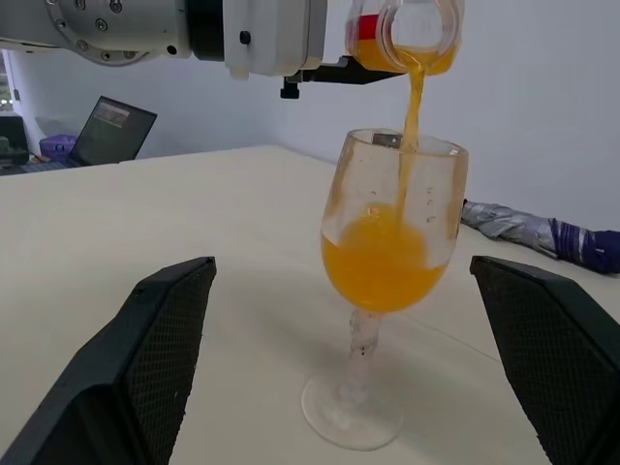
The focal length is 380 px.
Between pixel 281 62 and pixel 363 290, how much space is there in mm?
117

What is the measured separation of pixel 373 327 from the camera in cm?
23.1

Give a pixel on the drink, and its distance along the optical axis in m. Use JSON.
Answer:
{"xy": [414, 92], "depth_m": 0.198}

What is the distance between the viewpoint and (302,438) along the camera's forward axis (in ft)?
0.730

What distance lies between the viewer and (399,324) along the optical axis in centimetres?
33.2

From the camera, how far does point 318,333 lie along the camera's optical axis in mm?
308

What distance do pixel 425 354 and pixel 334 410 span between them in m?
0.097

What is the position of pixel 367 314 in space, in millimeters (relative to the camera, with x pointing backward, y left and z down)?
(-224, -38, 48)

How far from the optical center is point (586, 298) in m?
0.071

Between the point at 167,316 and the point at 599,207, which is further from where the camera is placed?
the point at 599,207

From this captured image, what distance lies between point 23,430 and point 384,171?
0.160 meters

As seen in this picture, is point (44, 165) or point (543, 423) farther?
point (44, 165)

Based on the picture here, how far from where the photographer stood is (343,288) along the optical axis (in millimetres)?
210

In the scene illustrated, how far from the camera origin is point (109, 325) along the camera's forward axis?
0.070 m

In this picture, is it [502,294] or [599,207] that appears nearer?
[502,294]

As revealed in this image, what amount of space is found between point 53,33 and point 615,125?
2.031 ft

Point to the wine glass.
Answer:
(387, 263)

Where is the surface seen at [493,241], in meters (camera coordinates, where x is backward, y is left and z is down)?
(-0.535, -0.268, 0.014)

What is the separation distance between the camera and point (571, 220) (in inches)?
21.84
